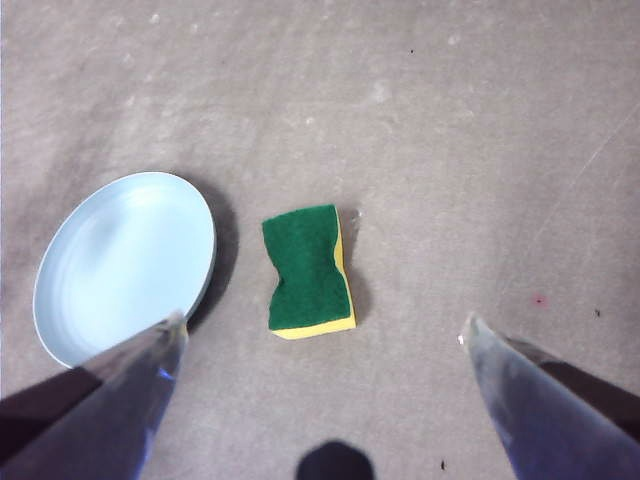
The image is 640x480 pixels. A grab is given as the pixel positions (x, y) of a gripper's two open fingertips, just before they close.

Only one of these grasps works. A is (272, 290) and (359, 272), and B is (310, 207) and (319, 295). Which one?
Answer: A

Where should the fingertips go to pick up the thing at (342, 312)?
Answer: [[270, 285], [360, 263]]

